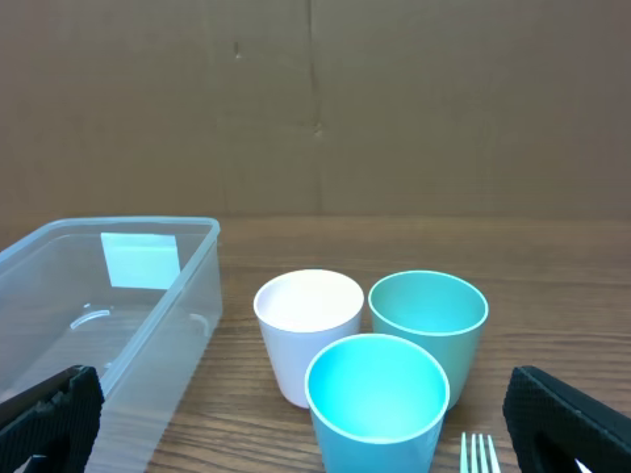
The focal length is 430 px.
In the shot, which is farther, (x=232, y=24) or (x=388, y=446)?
(x=232, y=24)

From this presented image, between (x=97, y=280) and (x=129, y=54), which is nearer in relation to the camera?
(x=97, y=280)

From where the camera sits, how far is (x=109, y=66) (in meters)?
0.587

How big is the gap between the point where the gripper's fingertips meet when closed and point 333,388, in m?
0.173

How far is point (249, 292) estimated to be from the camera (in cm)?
46.9

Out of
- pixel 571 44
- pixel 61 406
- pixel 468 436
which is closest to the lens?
pixel 61 406

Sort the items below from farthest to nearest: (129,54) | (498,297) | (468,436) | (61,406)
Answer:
(129,54) > (498,297) > (468,436) > (61,406)

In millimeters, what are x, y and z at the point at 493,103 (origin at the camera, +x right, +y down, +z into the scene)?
(221, -166, 538)

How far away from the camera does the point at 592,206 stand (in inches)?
22.75

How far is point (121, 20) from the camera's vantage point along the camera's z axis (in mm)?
557

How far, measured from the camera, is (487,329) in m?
0.393

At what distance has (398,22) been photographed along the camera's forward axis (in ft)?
1.681

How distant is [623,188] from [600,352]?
0.303 meters

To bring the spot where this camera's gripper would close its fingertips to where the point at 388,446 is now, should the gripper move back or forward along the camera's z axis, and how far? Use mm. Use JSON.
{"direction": "forward", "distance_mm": 97}

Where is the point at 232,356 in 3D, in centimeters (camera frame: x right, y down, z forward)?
(-7.4, 10.7, 37.6)

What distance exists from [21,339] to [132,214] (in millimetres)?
352

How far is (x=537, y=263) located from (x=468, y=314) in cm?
23.5

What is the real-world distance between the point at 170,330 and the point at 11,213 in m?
0.625

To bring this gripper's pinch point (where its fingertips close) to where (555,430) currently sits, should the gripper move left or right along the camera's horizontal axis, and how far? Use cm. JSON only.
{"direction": "right", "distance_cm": 4.8}

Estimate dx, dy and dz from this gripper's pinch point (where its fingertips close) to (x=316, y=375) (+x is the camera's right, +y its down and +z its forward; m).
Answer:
(0.005, 0.044, 0.147)

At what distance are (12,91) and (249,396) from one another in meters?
0.614

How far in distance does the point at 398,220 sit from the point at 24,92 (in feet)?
1.953

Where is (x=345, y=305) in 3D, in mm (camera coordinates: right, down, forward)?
(22, 52, 322)

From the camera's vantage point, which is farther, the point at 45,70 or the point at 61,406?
the point at 45,70

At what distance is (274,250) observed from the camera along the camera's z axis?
0.553 metres

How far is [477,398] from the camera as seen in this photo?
322mm

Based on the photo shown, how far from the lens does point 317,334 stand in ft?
0.898
